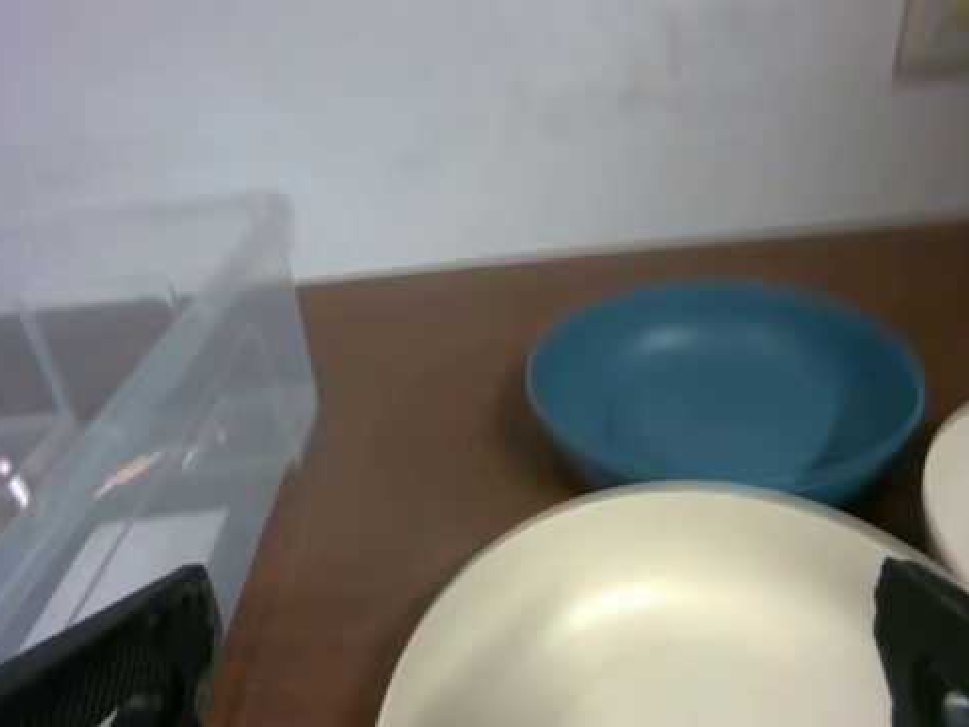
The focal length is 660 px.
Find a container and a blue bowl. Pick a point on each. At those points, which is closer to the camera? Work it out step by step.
Container: at (114, 421), depth ≈ 20.2 cm
Blue bowl: at (709, 380), depth ≈ 41.5 cm
Comparison: 20.2 < 41.5
Closer: container
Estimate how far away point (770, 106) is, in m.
0.549
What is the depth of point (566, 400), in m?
0.380
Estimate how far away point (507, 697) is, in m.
0.241
